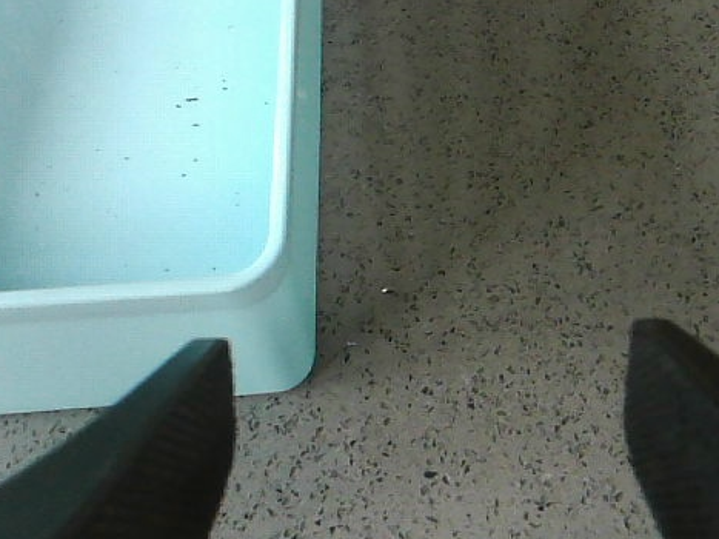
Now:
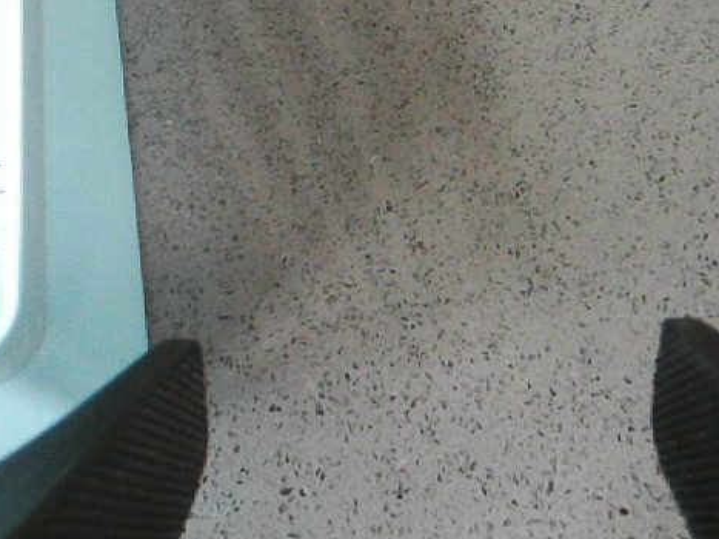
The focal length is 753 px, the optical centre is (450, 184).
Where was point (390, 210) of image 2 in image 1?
[562, 225]
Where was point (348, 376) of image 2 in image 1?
[503, 378]
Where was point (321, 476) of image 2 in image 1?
[465, 468]
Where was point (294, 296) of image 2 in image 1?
[458, 287]
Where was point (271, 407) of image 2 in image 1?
[424, 389]
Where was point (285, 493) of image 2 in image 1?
[429, 476]
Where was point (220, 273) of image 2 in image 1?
[390, 249]
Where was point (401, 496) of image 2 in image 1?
[542, 508]
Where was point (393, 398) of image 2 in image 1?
[545, 410]
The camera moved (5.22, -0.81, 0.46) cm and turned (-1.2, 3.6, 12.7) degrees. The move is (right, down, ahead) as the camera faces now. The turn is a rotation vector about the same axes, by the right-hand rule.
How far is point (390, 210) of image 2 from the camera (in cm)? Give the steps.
Same point in image 1: (562, 225)
Lens distortion: small
With the camera's turn undone = (562, 225) rotated by (1.2, -3.6, -12.7) degrees = (519, 189)
Parallax in x = 519 - 390 = 129 px
Pixels from centre = 519 - 450 = 69 px
Depth = (focal length * move right - pixels from centre * move ahead) / parallax = (753 * 5.22 - 69 * 0.46) / 129 = (3930.66 - 31.74) / 129 = 3898.92 / 129 = 30.2 cm
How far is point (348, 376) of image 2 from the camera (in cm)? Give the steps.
Same point in image 1: (503, 378)
Lens distortion: small
With the camera's turn undone = (503, 378) rotated by (1.2, -3.6, -12.7) degrees = (495, 350)
Parallax in x = 495 - 348 = 147 px
Pixels from centre = 495 - 450 = 45 px
Depth = (focal length * move right - pixels from centre * move ahead) / parallax = (753 * 5.22 - 45 * 0.46) / 147 = (3930.66 - 20.7) / 147 = 3909.96 / 147 = 26.6 cm
